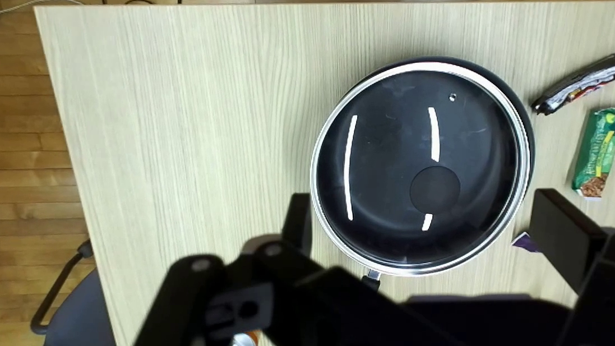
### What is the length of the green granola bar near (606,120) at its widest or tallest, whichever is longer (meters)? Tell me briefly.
Approximately 0.127 m.

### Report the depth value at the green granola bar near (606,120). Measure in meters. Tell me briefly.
Roughly 0.545 m.

